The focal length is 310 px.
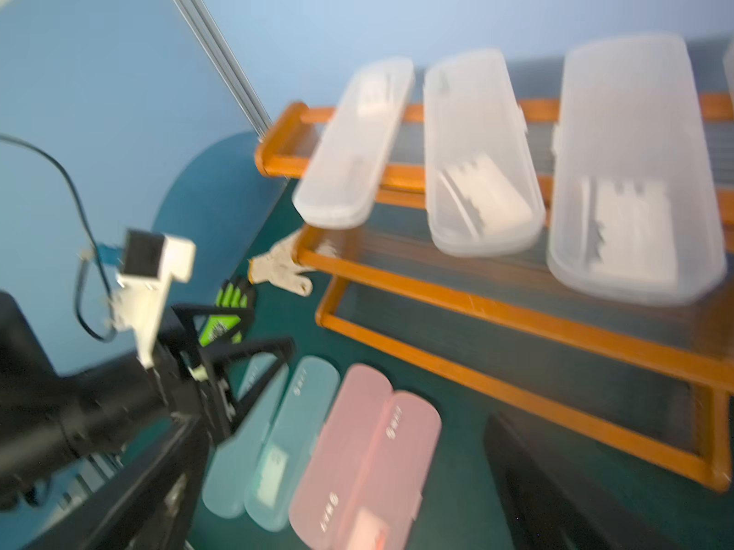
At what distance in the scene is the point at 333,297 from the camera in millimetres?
557

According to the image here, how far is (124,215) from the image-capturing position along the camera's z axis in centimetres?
52.3

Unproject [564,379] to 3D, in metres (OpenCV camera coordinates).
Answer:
(0.256, 0.127, 0.437)

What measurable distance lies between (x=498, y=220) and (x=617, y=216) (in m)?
0.066

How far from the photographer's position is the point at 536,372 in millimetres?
449

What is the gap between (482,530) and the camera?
0.387 m

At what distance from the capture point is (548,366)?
44.9 cm

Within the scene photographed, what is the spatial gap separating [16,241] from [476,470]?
72.3 cm

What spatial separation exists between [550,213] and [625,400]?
12.21 inches

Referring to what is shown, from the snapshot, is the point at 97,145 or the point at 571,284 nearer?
the point at 571,284

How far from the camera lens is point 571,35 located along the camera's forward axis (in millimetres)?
389

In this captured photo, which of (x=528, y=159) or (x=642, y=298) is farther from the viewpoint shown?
(x=528, y=159)

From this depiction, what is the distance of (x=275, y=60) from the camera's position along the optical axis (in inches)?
22.33

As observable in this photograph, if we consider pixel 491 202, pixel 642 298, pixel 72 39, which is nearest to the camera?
pixel 642 298

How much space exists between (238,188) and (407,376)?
21.44 inches

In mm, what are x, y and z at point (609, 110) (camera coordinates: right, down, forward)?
(177, -114, 243)

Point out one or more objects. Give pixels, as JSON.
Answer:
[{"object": "green glove", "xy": [220, 327]}]

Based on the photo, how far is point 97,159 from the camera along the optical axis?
1.540 ft
